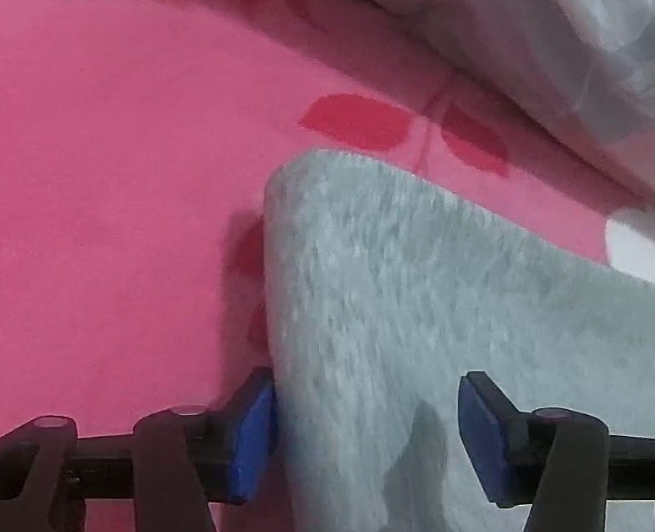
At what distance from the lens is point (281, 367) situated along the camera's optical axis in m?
0.154

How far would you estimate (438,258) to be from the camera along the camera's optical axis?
0.215 meters

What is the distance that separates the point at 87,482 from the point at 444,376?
12.3cm

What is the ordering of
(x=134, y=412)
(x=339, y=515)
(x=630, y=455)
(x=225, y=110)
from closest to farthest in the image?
(x=630, y=455)
(x=339, y=515)
(x=134, y=412)
(x=225, y=110)

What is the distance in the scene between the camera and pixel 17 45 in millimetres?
210

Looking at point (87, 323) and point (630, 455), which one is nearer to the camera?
point (630, 455)

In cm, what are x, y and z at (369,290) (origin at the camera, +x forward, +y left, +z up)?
(18.9, -1.2, -0.7)

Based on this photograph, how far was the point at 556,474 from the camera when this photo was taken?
84 millimetres

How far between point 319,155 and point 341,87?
110 millimetres

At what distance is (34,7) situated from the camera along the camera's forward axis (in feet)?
0.740

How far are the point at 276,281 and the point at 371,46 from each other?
8.04 inches

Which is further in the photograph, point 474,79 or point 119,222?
point 474,79

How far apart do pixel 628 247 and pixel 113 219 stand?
310mm

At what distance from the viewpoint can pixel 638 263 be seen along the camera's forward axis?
0.361 m

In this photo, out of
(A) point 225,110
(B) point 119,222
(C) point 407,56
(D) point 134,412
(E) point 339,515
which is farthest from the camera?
(C) point 407,56

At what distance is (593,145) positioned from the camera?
0.350 meters

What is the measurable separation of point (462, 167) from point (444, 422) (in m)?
0.171

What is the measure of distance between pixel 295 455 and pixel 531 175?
0.258 metres

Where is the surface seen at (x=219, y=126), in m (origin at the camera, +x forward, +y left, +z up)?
(0.242, 0.043, 0.054)

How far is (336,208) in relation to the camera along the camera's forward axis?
19.5 cm

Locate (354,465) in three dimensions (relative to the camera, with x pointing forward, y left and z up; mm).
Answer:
(142, -6, -46)

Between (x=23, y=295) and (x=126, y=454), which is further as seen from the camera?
(x=23, y=295)

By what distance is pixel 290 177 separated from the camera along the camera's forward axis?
0.198 metres
